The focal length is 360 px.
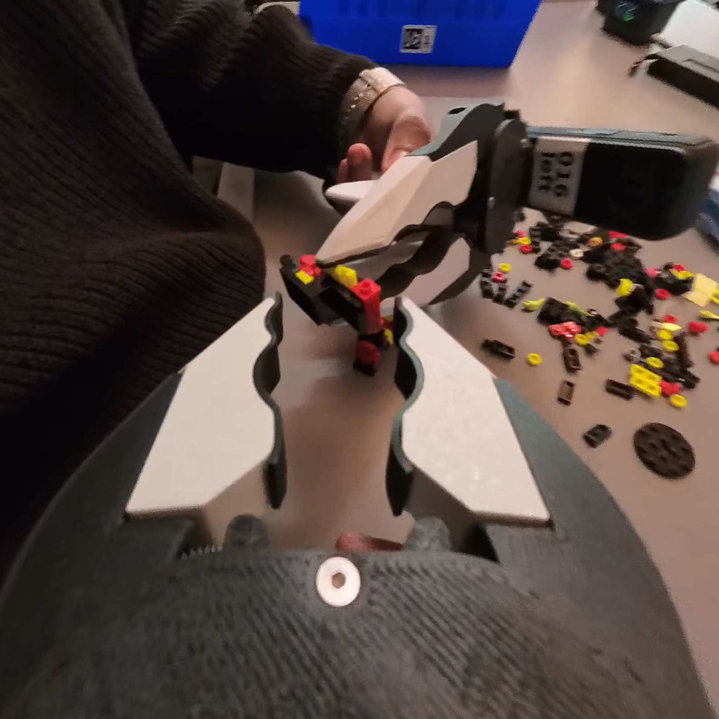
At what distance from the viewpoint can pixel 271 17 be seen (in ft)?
0.748

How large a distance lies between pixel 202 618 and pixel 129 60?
26.6cm

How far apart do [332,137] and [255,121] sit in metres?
0.063

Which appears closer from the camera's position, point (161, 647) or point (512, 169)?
point (161, 647)

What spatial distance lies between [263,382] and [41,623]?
0.190 ft

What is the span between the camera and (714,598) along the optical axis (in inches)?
7.94

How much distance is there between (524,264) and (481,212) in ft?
0.415

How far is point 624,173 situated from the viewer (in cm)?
17.3

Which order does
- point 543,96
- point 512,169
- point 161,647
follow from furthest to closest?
point 543,96 → point 512,169 → point 161,647

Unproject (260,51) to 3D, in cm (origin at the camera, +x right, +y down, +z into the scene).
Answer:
(-7.0, -21.8, 23.3)

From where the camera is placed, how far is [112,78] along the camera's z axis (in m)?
0.167

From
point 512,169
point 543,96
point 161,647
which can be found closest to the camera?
point 161,647

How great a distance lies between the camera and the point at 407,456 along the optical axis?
0.075 metres

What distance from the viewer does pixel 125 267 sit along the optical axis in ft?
0.540

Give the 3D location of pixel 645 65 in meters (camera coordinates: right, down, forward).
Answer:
(0.389, -0.404, 0.485)

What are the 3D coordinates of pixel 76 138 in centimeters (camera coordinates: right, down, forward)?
(-13.7, -10.8, 15.9)

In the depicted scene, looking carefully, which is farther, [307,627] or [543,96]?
[543,96]

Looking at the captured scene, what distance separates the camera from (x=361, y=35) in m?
0.426

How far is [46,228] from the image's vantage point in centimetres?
14.6

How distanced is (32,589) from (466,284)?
0.214 meters

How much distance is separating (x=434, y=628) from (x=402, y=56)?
59.5cm

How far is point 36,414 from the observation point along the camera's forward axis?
0.139m
